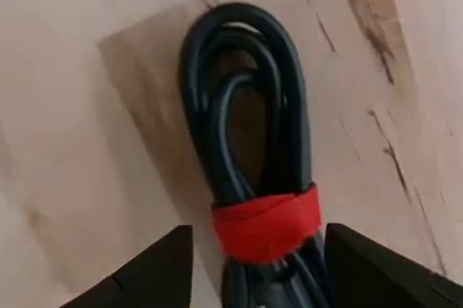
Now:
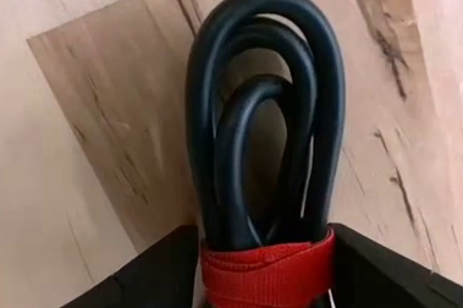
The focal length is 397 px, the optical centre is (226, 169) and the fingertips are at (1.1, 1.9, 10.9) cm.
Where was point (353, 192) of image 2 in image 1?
[351, 161]
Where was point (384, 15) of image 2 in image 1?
[372, 15]
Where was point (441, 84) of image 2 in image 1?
[423, 71]
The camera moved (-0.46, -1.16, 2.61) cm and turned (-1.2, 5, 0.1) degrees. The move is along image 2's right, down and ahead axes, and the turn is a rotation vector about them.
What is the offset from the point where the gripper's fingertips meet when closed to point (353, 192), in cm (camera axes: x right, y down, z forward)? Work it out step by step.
Same point in image 1: (351, 161)
Lens distortion: small
Corrected for the turn = (351, 161) rotated by (1.2, -5, -0.1) degrees = (314, 153)
Disparity in x = 314 - 353 = -39 px
Pixels from centre = 314 - 226 = 88 px
Depth = (focal length × move right - pixels from centre × move ahead) / disparity = (397 × (-0.46) - 88 × 2.61) / (-39) = (-182.62 - 229.68) / (-39) = -412.3 / (-39) = 10.6 cm
Right of the camera = (x - centre x) × depth / focal length = (353 - 226) × 10.6 / 397 = 3.4 cm
Down from the camera = (y - centre y) × depth / focal length = (192 - 169) × 10.6 / 397 = 0.6 cm
From the fingertips = (right, down, depth) - fingertips = (3.4, 0.6, 10.6) - (1.1, 1.9, 10.9) = (2.3, -1.3, -0.3) cm
Is that point where the fingertips would close? maybe
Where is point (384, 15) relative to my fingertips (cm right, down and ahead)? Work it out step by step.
Same point in image 1: (372, 15)
Lens distortion: small
Corrected for the turn = (372, 15) rotated by (1.2, -5, -0.1) degrees = (335, 10)
Disparity in x = 335 - 384 = -49 px
Pixels from centre = 335 - 226 = 109 px
Depth = (focal length × move right - pixels from centre × move ahead) / disparity = (397 × (-0.46) - 109 × 2.61) / (-49) = (-182.62 - 284.49) / (-49) = -467.11 / (-49) = 9.5 cm
Right of the camera = (x - centre x) × depth / focal length = (384 - 226) × 9.5 / 397 = 3.8 cm
Down from the camera = (y - centre y) × depth / focal length = (15 - 169) × 9.5 / 397 = -3.7 cm
From the fingertips = (right, down, depth) - fingertips = (3.8, -3.7, 9.5) - (1.1, 1.9, 10.9) = (2.7, -5.6, -1.4) cm
Is that point where the fingertips would close? no
